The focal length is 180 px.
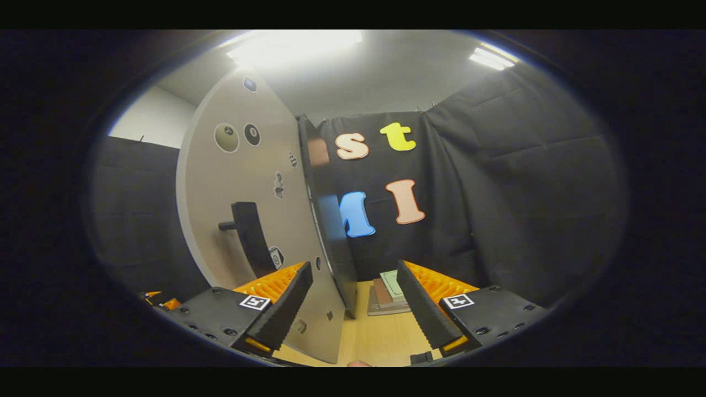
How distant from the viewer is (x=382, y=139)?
100.4 centimetres

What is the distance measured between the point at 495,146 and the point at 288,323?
954 mm

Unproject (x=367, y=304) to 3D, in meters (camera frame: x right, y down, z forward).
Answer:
(0.059, 0.491, 0.641)

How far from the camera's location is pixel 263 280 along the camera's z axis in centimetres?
10.7

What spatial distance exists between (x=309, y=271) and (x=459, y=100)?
3.713 ft

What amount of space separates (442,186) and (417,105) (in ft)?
2.498

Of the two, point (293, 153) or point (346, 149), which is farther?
point (346, 149)

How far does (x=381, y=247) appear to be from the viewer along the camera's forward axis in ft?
3.122

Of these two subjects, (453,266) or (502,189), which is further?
(453,266)

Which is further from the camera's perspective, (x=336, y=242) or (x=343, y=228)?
(x=343, y=228)

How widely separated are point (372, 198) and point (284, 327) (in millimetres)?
899

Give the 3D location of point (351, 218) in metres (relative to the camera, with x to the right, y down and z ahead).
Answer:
(-0.012, 0.095, 0.939)

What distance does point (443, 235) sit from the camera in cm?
91.7

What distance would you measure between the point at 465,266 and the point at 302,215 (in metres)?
0.994

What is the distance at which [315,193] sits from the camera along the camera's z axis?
0.423 m

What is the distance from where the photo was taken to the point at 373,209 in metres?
0.953

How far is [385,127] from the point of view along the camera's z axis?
40.20 inches

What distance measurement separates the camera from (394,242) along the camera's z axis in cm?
95.3

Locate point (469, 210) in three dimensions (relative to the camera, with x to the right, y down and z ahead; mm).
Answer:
(630, 49, 818)

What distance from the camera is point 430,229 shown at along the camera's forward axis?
0.959 m

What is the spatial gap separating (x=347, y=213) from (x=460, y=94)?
104.0 centimetres

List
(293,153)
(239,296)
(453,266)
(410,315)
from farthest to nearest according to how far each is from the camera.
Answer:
(453,266) > (410,315) > (293,153) > (239,296)

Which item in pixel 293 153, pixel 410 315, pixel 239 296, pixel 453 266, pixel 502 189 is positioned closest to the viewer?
pixel 239 296
